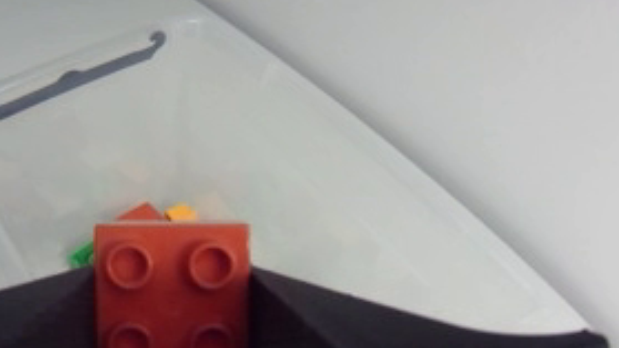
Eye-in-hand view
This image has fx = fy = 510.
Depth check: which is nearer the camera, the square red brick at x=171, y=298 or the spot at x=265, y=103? square red brick at x=171, y=298
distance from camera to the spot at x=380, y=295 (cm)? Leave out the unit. 29.2
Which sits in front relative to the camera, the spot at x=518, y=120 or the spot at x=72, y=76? spot at x=72, y=76
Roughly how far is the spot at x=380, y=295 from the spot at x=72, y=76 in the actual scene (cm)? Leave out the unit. 21.9
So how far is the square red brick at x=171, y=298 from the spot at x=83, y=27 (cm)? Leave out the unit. 55.7
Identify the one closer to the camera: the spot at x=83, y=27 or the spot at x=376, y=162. spot at x=376, y=162
